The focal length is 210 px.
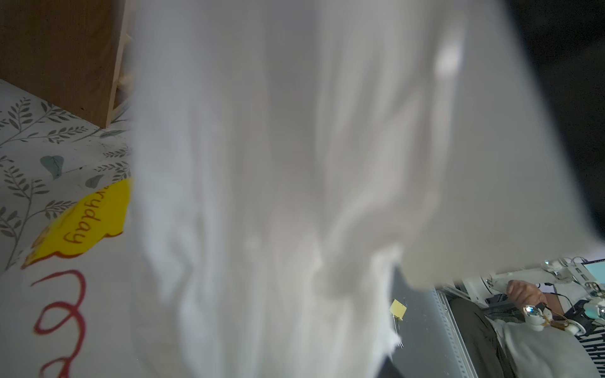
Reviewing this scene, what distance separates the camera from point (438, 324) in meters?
0.659

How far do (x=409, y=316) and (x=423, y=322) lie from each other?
0.075m

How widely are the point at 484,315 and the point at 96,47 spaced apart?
1356 mm

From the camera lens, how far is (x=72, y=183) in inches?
10.03

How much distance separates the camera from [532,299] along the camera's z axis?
0.767 m

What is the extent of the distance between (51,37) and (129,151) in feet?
0.436

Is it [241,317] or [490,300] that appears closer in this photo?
[241,317]

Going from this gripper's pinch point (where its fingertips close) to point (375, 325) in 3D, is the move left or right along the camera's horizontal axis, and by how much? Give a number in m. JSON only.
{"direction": "right", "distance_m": 0.028}

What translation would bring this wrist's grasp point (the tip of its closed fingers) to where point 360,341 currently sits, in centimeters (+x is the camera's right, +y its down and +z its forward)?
(2.0, -0.4, -2.5)

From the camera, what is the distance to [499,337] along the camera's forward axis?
0.884 metres

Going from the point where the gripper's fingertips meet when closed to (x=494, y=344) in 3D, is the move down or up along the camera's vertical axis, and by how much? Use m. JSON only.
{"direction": "down", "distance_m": 0.513}

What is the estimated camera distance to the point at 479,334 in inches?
30.43

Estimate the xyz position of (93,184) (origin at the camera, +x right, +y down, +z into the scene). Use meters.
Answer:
(-0.264, -0.006, 0.267)

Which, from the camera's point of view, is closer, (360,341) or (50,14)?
(360,341)

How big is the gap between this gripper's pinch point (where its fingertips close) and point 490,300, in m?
1.208

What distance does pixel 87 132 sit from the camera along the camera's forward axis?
0.293 metres

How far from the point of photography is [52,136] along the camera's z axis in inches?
10.44

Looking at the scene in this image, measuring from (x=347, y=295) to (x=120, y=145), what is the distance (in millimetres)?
381

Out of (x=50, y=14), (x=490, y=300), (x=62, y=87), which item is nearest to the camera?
(x=50, y=14)

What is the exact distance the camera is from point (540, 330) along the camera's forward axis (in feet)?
2.669

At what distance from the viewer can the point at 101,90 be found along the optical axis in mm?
271

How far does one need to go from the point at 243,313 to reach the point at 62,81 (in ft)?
1.213

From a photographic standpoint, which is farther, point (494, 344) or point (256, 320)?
point (494, 344)

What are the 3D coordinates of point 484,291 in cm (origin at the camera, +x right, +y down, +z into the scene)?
(76.5, 40.3, 89.3)

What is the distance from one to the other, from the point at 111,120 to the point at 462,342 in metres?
1.044

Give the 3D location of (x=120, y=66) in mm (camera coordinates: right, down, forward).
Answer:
(-227, -143, 264)

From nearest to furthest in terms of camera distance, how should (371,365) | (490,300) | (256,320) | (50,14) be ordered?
(371,365), (256,320), (50,14), (490,300)
